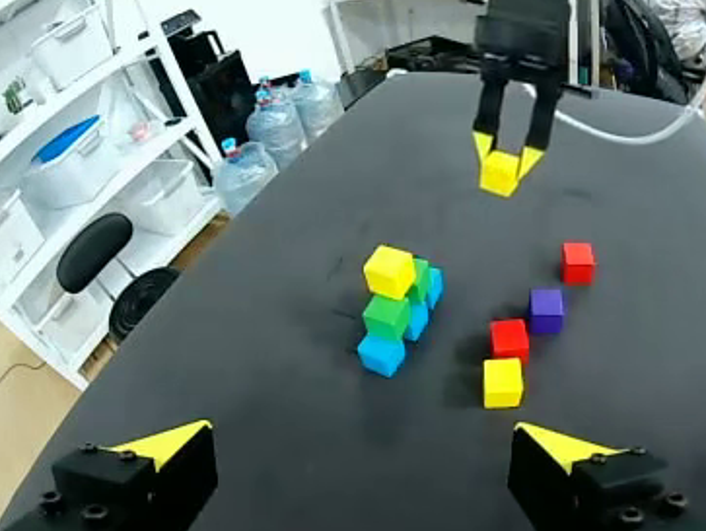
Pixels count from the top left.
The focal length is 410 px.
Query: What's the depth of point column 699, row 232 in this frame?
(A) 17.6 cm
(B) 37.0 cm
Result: (B)
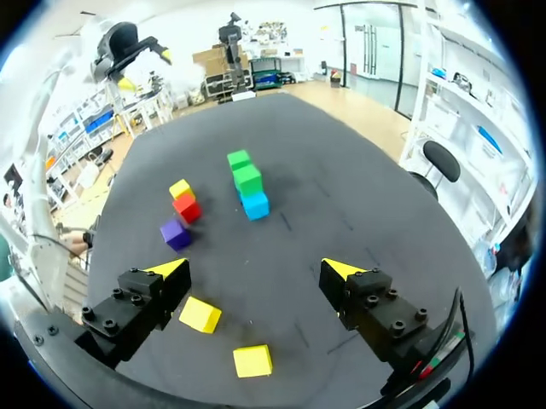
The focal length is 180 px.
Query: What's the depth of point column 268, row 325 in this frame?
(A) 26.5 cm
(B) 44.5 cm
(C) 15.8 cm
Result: (C)
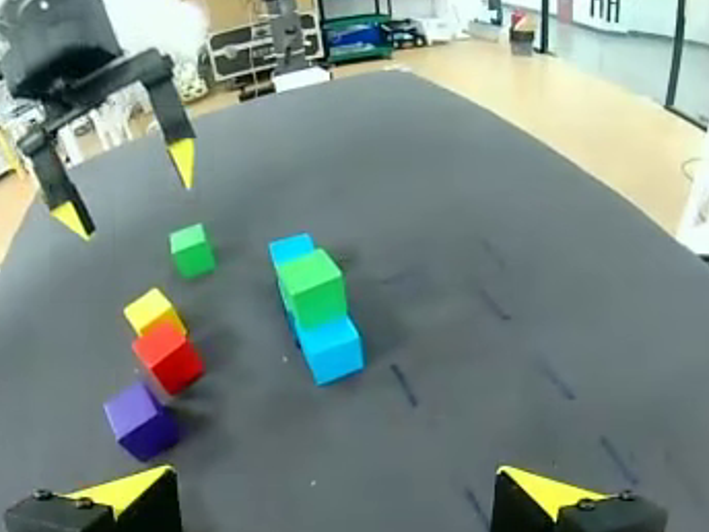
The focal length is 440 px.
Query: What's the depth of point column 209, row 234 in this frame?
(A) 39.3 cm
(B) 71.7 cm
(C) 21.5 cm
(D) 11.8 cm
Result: (A)
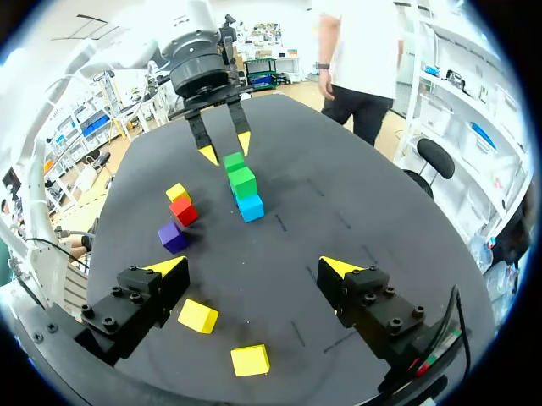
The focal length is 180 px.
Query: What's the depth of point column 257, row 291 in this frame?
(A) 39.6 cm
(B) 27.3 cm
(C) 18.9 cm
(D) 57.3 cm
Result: (C)
